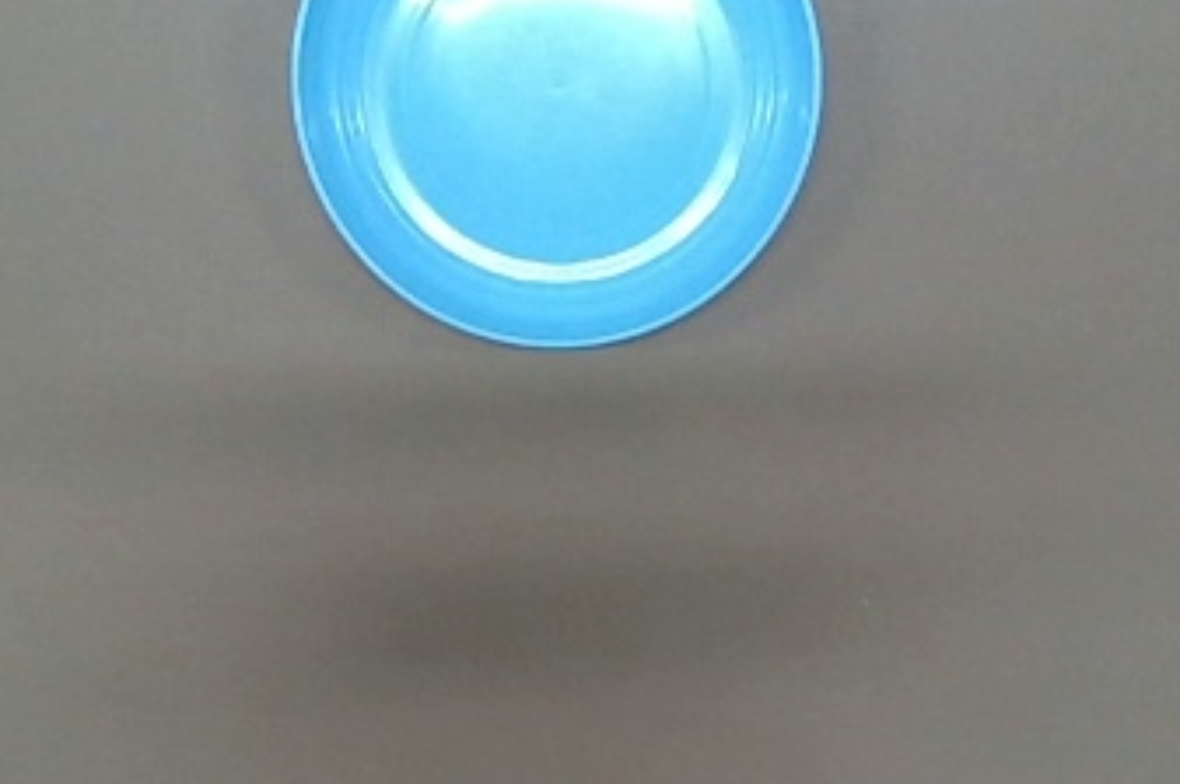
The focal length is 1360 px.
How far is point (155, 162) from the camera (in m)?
0.535
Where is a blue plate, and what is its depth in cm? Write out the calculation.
Position in the image: (554, 26)
Opposite edges: (295, 77), (821, 77)
Size in the image = 821 - 295 = 526 px
Actual size ≈ 19.6 cm
Distance from the camera = focal length * actual size / size in the image = 1360 * 19.6 / 526 = 50.7 cm
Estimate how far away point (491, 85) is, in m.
0.522
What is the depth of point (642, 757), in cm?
59.0
